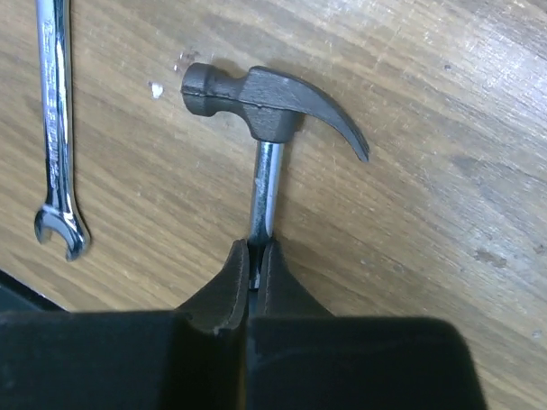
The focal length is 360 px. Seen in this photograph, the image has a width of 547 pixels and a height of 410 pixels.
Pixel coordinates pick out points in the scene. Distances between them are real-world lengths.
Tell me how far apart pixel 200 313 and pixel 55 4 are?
0.130m

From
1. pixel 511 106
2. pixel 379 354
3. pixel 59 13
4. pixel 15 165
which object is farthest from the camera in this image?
pixel 15 165

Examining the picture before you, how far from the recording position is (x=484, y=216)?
126mm

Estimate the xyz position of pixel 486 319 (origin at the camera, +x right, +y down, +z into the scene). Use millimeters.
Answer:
(86, 46, 142)

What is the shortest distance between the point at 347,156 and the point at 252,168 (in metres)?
0.037

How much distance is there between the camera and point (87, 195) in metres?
0.166

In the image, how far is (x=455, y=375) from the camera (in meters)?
0.030

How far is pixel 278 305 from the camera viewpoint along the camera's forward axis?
0.082m

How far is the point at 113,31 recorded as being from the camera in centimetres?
13.1

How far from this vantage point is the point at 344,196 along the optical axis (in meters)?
0.136

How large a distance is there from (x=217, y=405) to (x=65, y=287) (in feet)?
0.572

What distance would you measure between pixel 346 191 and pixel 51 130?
0.422ft

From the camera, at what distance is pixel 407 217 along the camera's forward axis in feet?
0.436

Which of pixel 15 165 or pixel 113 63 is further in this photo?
pixel 15 165

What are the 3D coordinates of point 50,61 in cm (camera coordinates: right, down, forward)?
(-9.0, -5.7, 14.0)

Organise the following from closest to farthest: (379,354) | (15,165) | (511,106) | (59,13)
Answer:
(379,354) → (511,106) → (59,13) → (15,165)

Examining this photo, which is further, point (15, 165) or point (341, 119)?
point (15, 165)

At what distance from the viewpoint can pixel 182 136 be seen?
0.142 meters

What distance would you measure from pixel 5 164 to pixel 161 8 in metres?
0.114

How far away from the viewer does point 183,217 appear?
0.158 meters

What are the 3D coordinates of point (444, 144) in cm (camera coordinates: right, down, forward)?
(5.8, -2.1, 12.0)

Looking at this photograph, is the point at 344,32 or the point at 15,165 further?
the point at 15,165

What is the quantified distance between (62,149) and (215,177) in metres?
0.071
